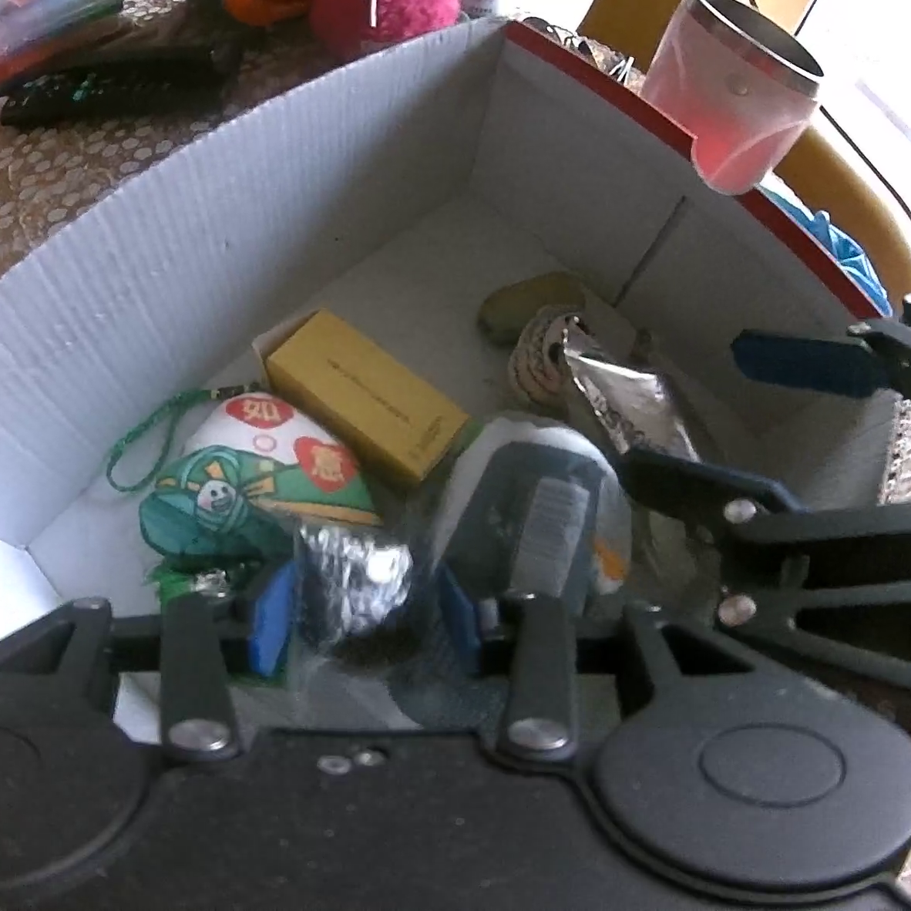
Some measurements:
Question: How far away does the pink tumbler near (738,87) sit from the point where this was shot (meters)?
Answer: 0.188 meters

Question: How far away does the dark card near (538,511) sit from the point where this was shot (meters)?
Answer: 0.146 meters

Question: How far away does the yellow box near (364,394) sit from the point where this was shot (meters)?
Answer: 0.199 meters

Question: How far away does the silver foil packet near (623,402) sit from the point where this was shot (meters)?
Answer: 0.173 meters

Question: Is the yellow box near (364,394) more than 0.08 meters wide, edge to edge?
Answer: No

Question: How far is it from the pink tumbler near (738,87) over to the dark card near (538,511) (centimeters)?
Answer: 22.3 centimeters

